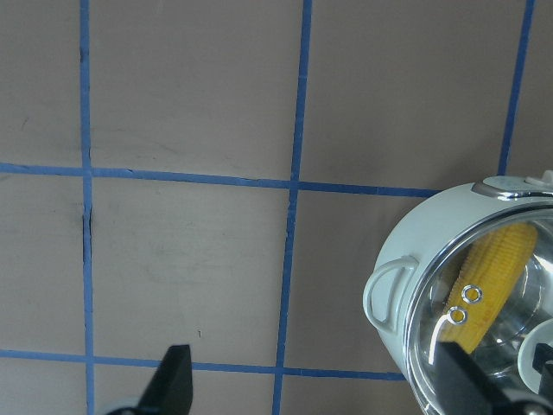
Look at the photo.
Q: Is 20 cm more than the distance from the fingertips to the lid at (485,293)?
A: No
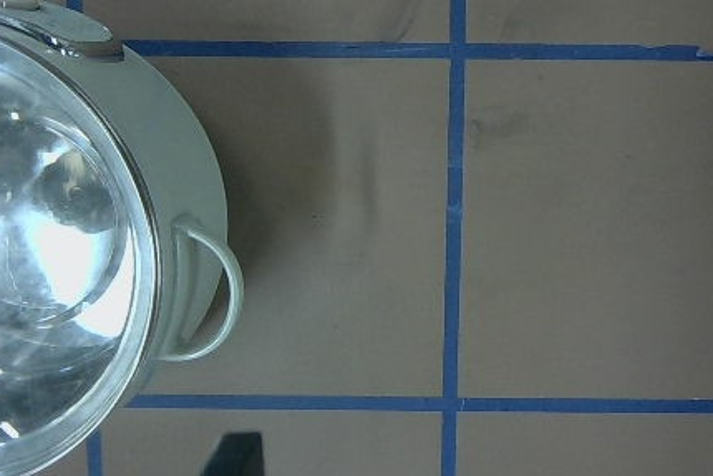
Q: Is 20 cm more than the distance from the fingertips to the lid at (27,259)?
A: No
